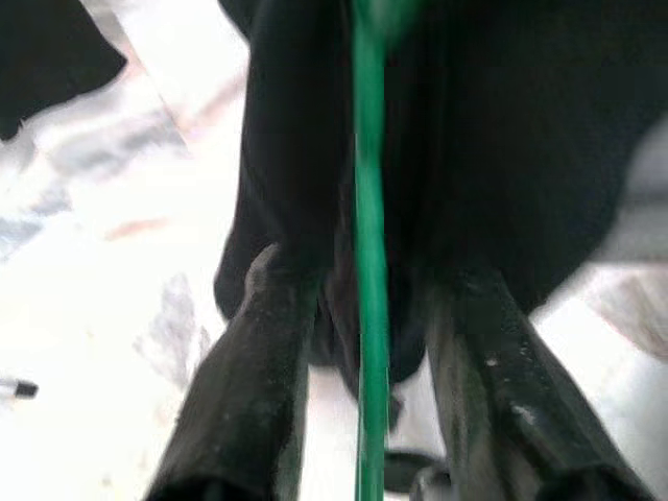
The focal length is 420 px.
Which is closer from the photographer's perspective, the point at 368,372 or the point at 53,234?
the point at 368,372

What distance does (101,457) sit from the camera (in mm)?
731

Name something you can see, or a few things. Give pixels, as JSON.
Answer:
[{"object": "green wire", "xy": [366, 189]}]

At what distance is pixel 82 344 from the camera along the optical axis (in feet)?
2.60

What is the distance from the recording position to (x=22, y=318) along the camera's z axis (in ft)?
2.68

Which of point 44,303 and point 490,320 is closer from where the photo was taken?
point 490,320

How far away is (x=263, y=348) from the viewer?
61 mm

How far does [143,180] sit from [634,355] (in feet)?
3.35

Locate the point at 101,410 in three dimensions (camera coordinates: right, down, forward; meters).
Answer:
(-0.420, 0.288, 0.755)

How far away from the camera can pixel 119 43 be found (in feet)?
3.32

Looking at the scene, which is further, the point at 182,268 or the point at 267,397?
the point at 182,268

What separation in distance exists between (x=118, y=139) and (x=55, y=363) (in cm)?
48.7

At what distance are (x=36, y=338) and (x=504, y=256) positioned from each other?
37.46 inches

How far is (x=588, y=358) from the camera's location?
75.5cm

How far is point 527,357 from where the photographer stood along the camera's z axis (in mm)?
61

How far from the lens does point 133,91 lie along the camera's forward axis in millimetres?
967

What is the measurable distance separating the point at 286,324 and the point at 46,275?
0.97 metres

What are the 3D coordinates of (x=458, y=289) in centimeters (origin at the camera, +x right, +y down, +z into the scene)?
(2.3, 0.7, 7.6)
